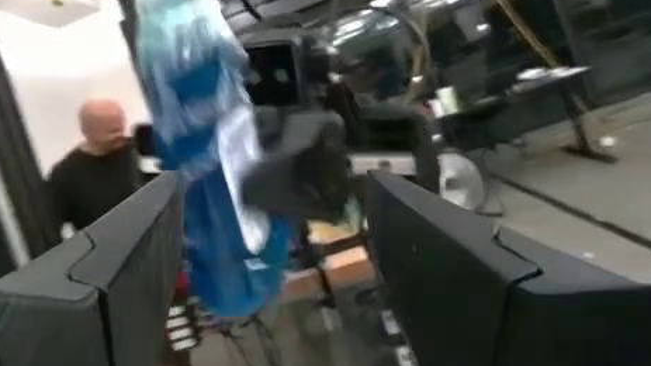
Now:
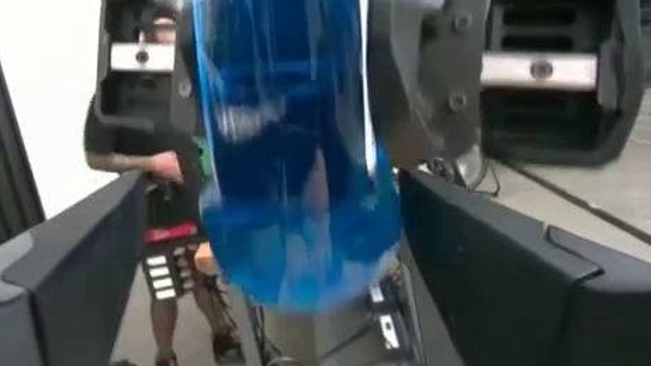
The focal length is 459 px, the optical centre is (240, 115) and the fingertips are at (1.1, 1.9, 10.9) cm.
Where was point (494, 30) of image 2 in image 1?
[364, 137]
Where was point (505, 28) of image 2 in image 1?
[371, 135]
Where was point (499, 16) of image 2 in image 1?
[366, 129]
